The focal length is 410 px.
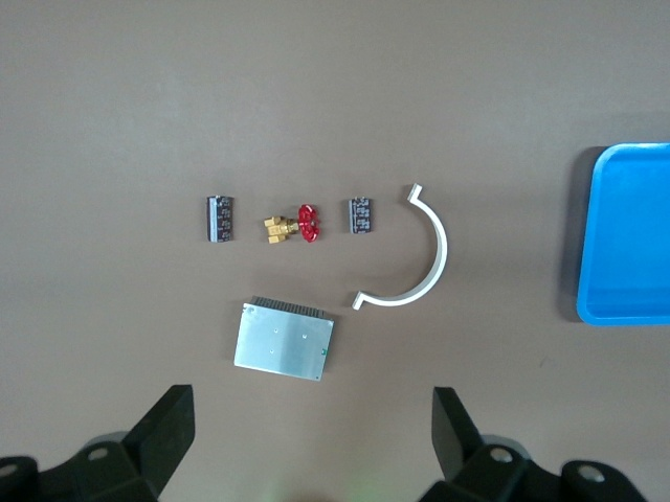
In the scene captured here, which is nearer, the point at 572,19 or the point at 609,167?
the point at 572,19

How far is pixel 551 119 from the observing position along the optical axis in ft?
1.84

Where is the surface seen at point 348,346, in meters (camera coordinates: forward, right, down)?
(0.628, 0.015, 0.141)

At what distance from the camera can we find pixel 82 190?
56.8 centimetres

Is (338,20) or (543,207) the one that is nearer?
(338,20)

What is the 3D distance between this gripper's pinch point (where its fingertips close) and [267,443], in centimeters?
56.6

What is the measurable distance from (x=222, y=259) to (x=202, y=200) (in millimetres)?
90

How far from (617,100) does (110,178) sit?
0.71m

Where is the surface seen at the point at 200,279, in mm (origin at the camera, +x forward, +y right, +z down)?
(600, -204, 36)

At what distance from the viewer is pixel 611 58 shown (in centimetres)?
54.6

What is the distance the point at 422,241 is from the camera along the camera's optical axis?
1.950ft

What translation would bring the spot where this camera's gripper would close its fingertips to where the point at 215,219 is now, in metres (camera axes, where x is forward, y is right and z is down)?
(0.388, -0.158, -0.112)

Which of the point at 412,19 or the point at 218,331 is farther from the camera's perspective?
the point at 218,331

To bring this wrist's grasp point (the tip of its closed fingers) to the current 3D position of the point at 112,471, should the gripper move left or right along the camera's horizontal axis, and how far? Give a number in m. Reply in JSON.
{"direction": "left", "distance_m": 0.046}

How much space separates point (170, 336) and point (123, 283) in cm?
10.4

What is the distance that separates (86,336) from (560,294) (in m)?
0.73

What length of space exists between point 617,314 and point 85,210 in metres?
0.79

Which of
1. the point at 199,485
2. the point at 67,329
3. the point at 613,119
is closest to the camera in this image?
the point at 613,119

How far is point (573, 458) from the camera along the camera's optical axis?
0.68 meters

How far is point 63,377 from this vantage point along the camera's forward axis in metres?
0.63

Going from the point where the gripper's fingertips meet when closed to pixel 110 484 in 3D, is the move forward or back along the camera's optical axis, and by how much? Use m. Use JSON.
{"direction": "back", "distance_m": 0.070}

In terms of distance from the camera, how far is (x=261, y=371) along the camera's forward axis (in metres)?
0.63

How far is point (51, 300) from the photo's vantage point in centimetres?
60.2

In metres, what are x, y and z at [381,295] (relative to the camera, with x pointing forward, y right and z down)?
(0.611, 0.065, 0.060)

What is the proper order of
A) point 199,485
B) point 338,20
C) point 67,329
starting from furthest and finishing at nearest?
point 199,485
point 67,329
point 338,20

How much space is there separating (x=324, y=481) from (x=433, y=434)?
2.019ft

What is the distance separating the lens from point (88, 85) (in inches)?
21.18
